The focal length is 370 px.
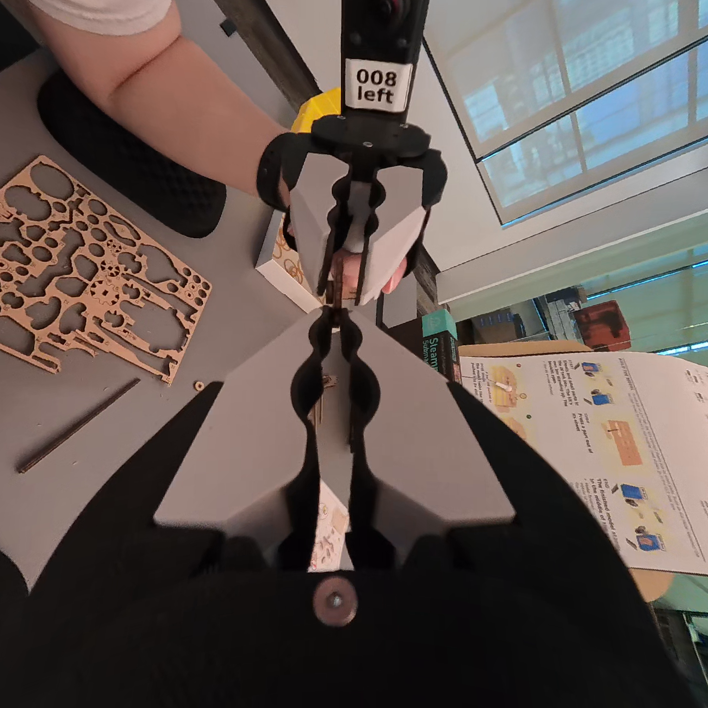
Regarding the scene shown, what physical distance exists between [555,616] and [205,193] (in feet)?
1.587

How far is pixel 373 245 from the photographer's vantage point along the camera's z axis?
0.156 metres

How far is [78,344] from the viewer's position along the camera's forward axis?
0.288m

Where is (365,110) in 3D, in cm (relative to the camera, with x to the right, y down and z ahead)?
(0.7, -15.8, 23.6)

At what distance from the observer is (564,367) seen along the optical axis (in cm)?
57.1

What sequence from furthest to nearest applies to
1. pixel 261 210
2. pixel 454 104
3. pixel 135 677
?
pixel 454 104 → pixel 261 210 → pixel 135 677

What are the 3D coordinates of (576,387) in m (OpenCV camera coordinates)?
(0.317, 0.045, 0.551)

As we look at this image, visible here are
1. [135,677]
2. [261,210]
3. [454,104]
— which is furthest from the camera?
[454,104]

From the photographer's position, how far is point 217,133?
0.314 m

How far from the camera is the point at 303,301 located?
1.773 ft

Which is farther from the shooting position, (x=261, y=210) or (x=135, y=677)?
(x=261, y=210)

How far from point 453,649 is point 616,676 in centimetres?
1.9

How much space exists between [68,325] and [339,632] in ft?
1.102

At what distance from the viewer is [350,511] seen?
0.522m

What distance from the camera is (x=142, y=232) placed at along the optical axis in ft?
1.186

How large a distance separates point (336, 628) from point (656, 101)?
12.553ft

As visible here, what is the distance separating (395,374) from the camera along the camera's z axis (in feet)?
0.324

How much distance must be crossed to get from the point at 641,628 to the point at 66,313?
36.6 centimetres

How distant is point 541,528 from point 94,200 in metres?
0.417

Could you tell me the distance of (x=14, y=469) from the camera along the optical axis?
0.243m

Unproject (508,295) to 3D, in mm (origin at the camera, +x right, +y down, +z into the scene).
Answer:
(1473, -581, 3629)

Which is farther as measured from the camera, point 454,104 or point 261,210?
point 454,104
